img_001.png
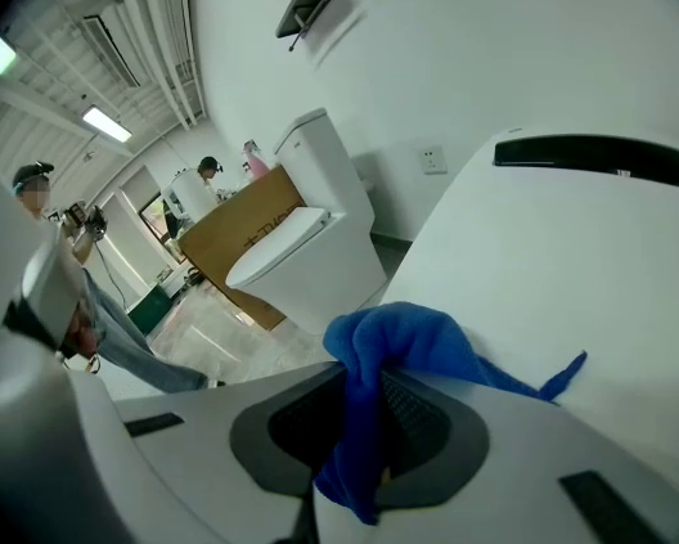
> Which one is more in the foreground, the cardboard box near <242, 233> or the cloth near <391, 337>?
cloth
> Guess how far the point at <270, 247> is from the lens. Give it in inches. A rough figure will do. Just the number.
27
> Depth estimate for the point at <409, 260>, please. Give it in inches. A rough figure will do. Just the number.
7
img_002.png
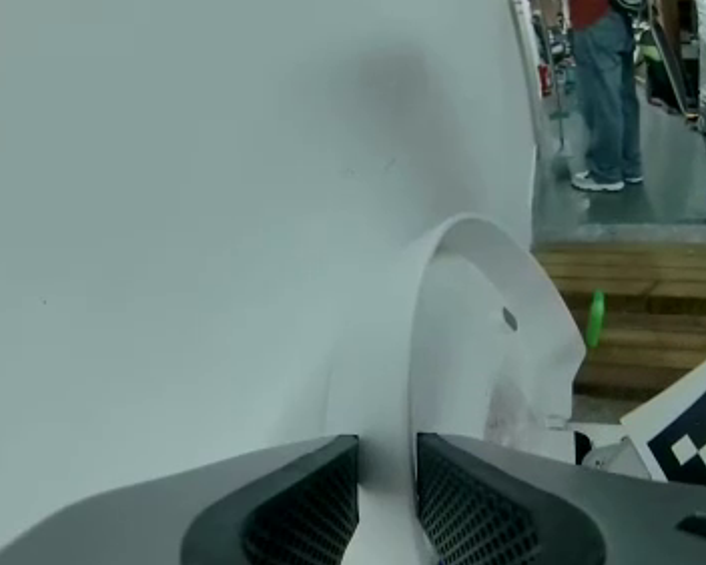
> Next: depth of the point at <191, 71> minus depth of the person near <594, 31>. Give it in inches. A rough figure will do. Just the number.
-27
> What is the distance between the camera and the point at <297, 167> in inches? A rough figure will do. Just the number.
8
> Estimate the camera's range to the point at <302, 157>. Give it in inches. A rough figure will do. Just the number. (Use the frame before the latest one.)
23
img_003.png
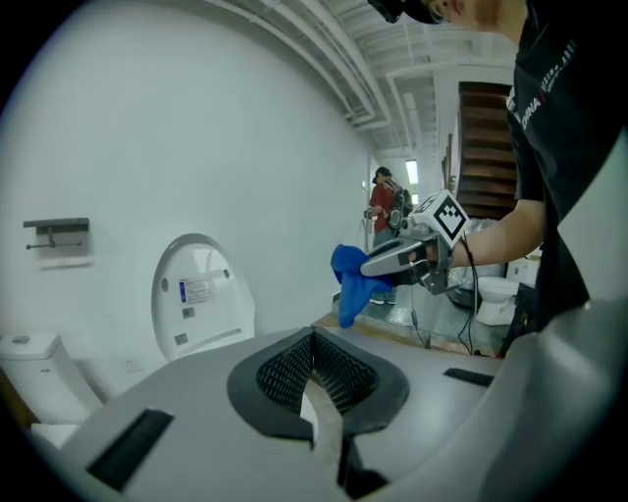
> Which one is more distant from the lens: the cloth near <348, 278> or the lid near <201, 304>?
lid
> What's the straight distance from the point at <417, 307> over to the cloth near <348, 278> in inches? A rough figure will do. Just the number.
70
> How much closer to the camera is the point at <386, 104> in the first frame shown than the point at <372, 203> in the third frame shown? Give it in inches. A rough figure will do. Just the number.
41
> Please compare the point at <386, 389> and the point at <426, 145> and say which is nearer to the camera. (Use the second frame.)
point at <386, 389>
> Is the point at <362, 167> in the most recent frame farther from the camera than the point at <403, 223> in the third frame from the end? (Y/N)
Y.
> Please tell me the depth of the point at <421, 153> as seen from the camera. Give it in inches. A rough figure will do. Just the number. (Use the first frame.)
20
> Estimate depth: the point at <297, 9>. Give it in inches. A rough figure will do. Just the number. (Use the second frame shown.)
7
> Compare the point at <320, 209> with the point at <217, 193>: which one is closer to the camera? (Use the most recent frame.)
point at <217, 193>
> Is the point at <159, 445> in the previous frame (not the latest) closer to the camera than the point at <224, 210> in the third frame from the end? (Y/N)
Y.
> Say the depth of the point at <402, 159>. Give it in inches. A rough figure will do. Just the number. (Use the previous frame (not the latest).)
12
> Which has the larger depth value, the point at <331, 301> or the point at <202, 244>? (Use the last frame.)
point at <331, 301>
